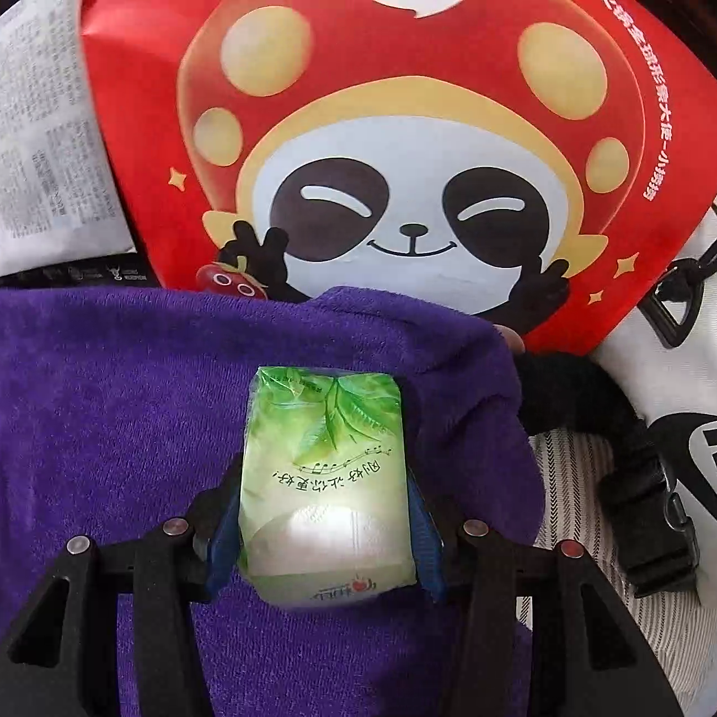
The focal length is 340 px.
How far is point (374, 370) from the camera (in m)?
0.126
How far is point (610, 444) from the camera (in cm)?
13.9
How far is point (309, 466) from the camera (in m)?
0.105
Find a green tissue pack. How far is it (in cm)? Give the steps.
Position in the image: (325, 486)
Edges: (241, 487), (406, 487)
Span in pixels = 406 - 241 = 165 px
True span ≈ 5.2 cm
Distance = focal length * true span / span in pixels = 340 * 5.2 / 165 = 10.7 cm
